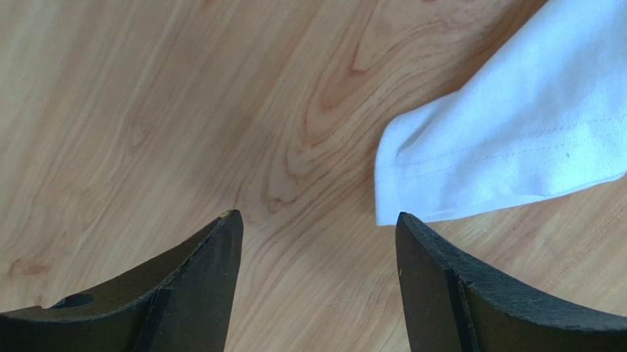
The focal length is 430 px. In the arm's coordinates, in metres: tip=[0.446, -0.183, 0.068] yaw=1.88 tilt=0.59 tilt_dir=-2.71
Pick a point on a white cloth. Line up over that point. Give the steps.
White cloth: at (612, 66)
Where the gripper would land: (328, 179)
Offset right in the picture ≈ 0.095 m
Offset up in the picture ≈ 0.056 m
Picture right, in the arm's axes = (cos(yaw), sin(yaw)) = (cos(1.88), sin(1.88)) = (-0.304, 0.953)
Picture up, in the arm's axes = (-sin(yaw), cos(yaw)) = (-0.953, -0.304)
Move = offset right × picture right + offset up × picture up = 0.095 × (-0.304, 0.953) + 0.056 × (-0.953, -0.304) = (-0.082, 0.074) m
New position = tip + move = (0.446, -0.183) + (-0.082, 0.074) = (0.364, -0.109) m
Distance to move = √((-0.082)² + 0.074²) = 0.110 m
Already lined up (within 0.02 m)? 0.110 ≥ 0.02, so no
